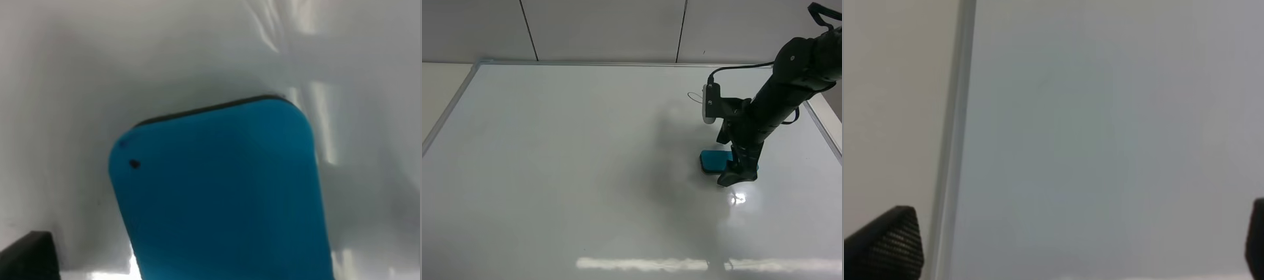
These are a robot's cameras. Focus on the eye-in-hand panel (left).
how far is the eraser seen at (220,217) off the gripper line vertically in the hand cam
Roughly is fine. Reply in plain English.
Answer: Moving 2cm up aligns it.
